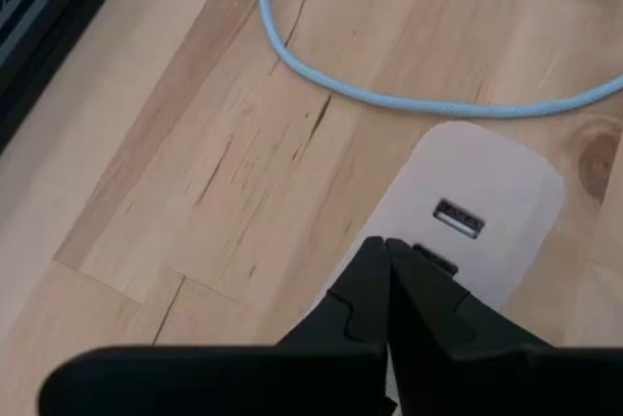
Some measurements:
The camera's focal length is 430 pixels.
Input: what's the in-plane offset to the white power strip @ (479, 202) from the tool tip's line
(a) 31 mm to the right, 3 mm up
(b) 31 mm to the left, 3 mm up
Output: (a) 31 mm to the right, 3 mm up
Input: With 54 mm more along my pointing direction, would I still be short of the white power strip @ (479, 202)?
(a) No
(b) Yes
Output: (a) No
